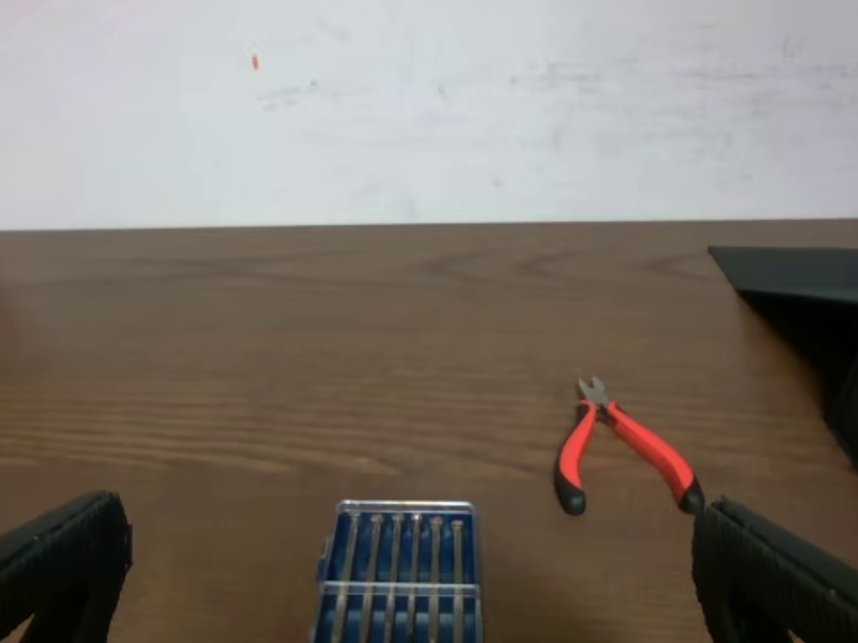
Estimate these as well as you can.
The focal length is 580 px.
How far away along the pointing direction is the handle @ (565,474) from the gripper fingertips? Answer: Still 16.6 centimeters.
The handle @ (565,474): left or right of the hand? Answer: Looks like right.
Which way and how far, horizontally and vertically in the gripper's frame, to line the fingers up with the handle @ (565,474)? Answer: Move 7.9 centimeters to the right and 13.2 centimeters down.
